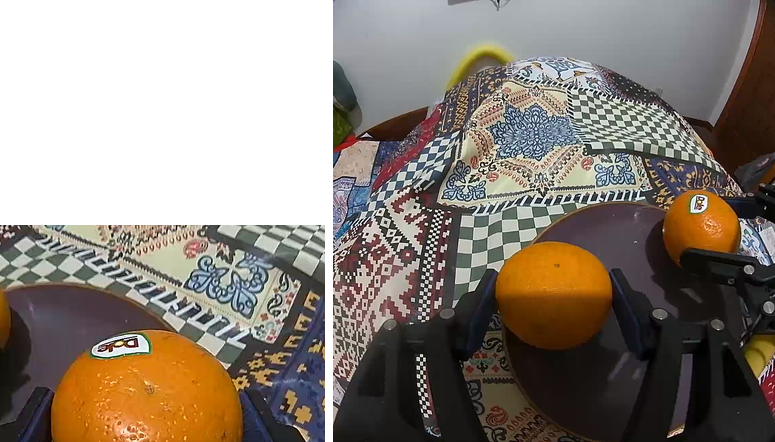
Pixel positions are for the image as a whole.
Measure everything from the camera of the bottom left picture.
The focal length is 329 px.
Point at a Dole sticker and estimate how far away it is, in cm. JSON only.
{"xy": [121, 345], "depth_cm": 10.4}
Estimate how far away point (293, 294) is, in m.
0.20
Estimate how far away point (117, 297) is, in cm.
18.8
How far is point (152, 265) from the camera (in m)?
0.23
